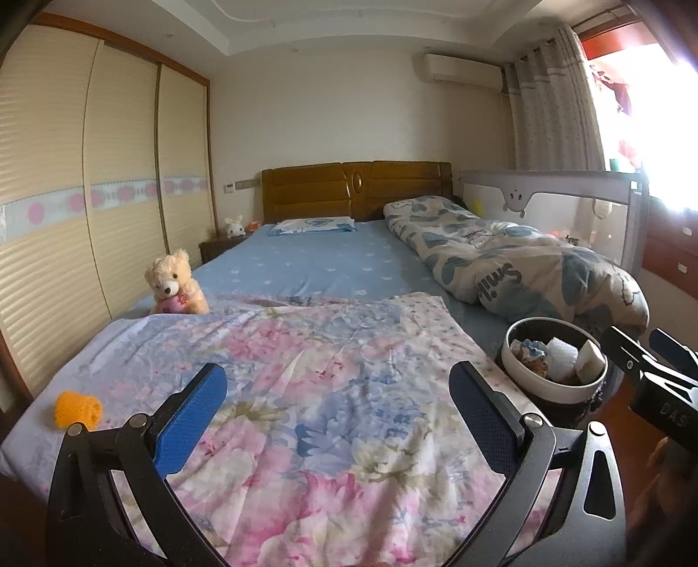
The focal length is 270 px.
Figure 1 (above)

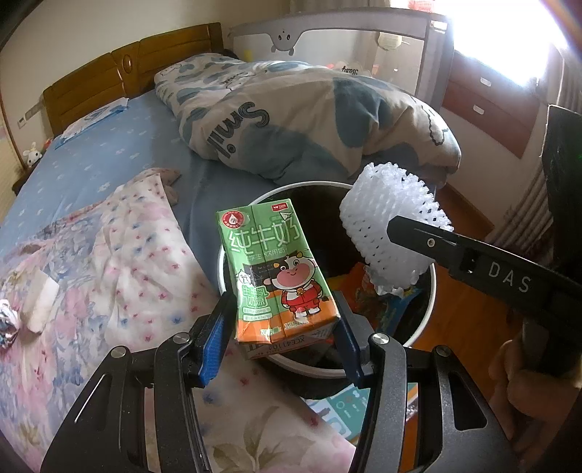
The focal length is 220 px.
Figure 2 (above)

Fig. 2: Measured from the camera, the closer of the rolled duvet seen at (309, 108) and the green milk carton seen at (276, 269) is the green milk carton.
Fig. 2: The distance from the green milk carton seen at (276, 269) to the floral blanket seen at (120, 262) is 8.3 inches.
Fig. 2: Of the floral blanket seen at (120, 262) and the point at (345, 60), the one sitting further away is the point at (345, 60).
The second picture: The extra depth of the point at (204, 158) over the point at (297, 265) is 14.5 inches.
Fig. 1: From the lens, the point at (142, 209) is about 60.1 inches away.
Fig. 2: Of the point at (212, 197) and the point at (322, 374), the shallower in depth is the point at (322, 374).
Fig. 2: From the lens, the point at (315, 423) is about 4.9 inches away.
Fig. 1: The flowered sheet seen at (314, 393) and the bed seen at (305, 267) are 35.7 inches apart.
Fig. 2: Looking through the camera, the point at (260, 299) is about 4.0 inches away.
